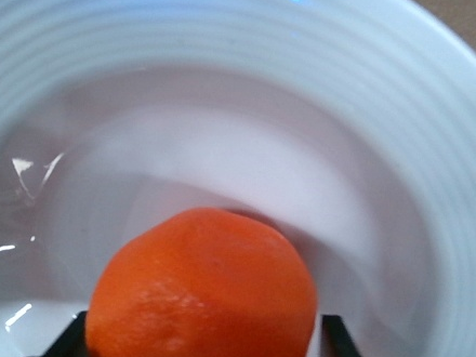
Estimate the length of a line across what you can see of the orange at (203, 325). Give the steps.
Physical size: about 6.4 cm
Opposite edges: (90, 302), (307, 346)
Size in pixels = sqrt((307 - 90)^2 + (346 - 302)^2) = 221 px
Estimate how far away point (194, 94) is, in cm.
13.2
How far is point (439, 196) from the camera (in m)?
0.128
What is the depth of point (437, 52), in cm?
10.8
